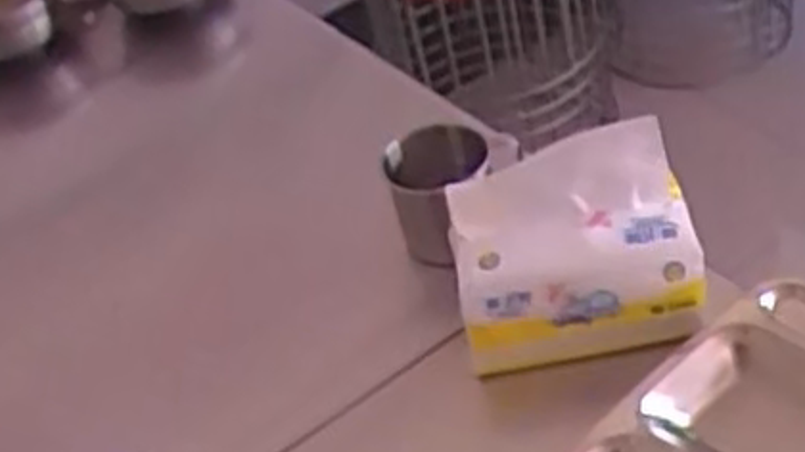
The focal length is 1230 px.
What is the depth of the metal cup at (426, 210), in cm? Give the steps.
Edge pixels: (437, 123), (437, 267)
Real size ≈ 10.0 cm
Size in pixels = 267 - 123 = 144 px
Depth = focal length * real size / size in pixels = 1230 * 10.0 / 144 = 85.4 cm
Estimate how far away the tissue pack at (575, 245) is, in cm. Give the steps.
Edge pixels: (456, 285), (697, 235)
Real size ≈ 15.2 cm
Size in pixels = sqrt((697 - 456)^2 + (285 - 235)^2) = 246 px
Depth = focal length * real size / size in pixels = 1230 * 15.2 / 246 = 76.0 cm
